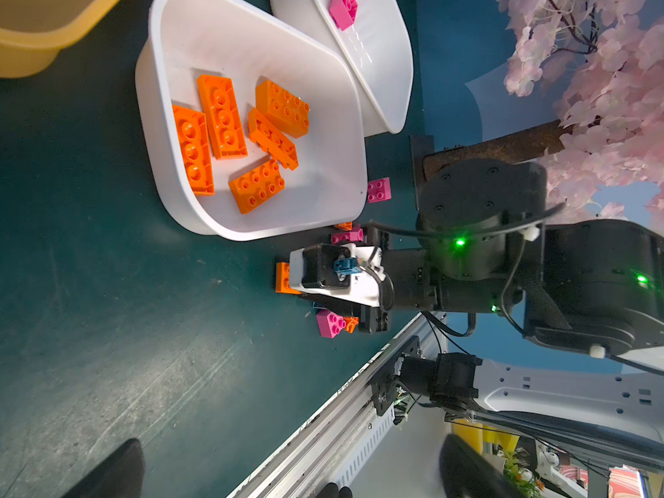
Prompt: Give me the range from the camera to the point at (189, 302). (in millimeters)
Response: Roughly 240 mm from the viewpoint.

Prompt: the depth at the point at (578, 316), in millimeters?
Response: 215 mm.

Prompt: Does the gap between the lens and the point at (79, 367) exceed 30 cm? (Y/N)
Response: N

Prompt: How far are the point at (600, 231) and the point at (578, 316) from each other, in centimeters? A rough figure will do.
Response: About 6 cm apart.

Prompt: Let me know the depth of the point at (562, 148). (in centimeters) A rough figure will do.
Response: Depth: 56 cm.

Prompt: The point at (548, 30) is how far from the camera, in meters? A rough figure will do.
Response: The camera is 0.50 m from the point at (548, 30).

